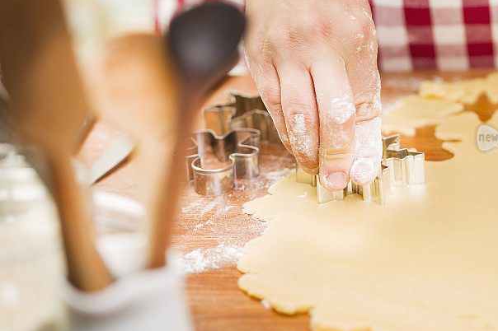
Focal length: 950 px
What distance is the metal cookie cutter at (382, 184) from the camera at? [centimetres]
53
